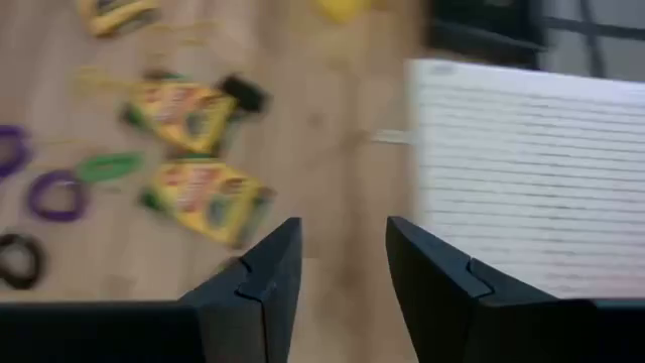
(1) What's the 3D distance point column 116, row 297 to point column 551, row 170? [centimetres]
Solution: About 39.2 centimeters.
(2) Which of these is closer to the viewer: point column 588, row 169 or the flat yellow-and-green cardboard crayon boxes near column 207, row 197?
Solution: Should be point column 588, row 169.
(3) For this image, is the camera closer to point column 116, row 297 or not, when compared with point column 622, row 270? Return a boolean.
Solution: False
